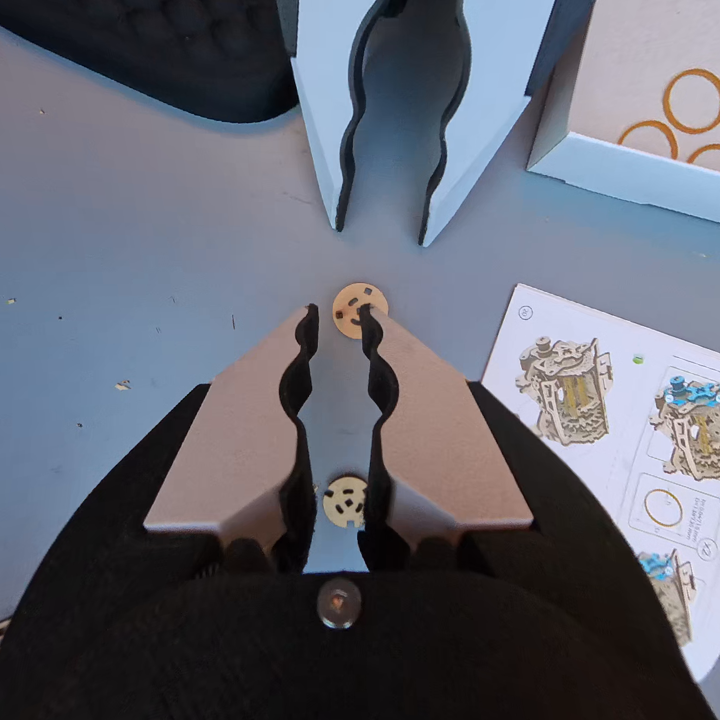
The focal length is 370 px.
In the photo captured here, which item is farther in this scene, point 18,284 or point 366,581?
point 18,284

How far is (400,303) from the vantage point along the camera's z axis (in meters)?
0.175

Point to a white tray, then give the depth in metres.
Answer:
(651, 181), 0.155 metres

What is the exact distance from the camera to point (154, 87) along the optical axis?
0.503 ft

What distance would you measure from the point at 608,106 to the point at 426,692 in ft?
0.736

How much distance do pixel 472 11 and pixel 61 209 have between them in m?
0.185

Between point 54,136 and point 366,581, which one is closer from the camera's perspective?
point 366,581

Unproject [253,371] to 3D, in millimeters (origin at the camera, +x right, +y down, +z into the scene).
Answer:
(-29, 3, 99)

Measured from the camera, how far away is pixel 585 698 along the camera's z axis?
4.5 cm

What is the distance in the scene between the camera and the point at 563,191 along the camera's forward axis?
173 mm

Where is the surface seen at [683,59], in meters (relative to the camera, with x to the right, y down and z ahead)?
(0.146, -0.137, 0.168)

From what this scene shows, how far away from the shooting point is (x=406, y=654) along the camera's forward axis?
4.8 centimetres

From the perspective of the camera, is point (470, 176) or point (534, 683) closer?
point (534, 683)

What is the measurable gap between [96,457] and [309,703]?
17.9cm

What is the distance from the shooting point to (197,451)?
7.7cm

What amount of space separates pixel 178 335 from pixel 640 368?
0.714ft

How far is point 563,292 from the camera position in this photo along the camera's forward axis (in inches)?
6.96

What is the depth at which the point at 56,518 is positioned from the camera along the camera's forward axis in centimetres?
17.7
